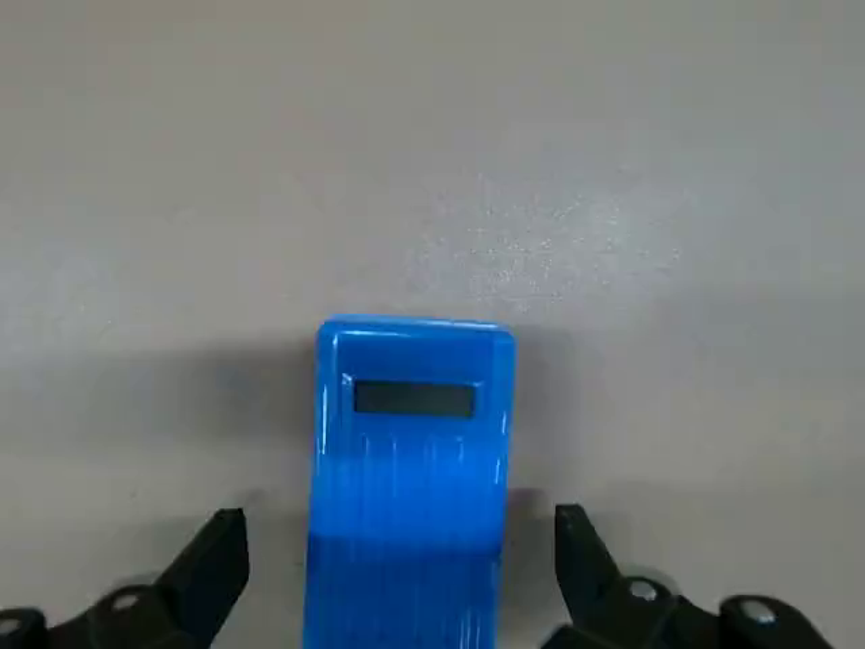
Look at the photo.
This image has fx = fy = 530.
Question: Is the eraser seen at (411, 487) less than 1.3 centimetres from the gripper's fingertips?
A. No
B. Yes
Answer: A. No

